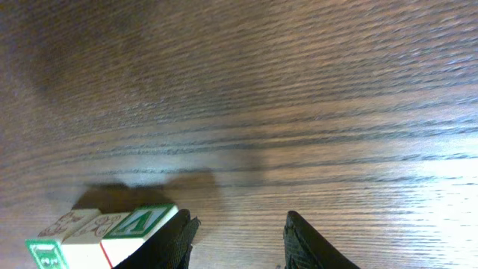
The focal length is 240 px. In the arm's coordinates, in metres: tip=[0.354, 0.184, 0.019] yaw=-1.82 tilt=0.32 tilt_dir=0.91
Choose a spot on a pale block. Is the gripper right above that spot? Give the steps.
Pale block: at (125, 238)
Spot straight below the gripper: (253, 188)
Offset right in the image ~ -0.056 m
Offset up in the image ~ -0.022 m
Image right, in the arm's axes = (cos(yaw), sin(yaw)) = (cos(-1.82), sin(-1.82)) = (-0.247, -0.969)
Image up, in the arm's axes = (-sin(yaw), cos(yaw)) = (0.969, -0.247)
Move = offset right * image right + offset up * image up = -0.056 * (-0.247, -0.969) + (-0.022) * (0.969, -0.247) = (-0.007, 0.060) m
Target = tip + move = (0.354, 0.184) + (-0.007, 0.060) = (0.347, 0.244) m
Length of the move = sqrt((-0.007)**2 + 0.060**2) = 0.060 m
Lined up (within 0.02 m)? 0.060 >= 0.02, so no
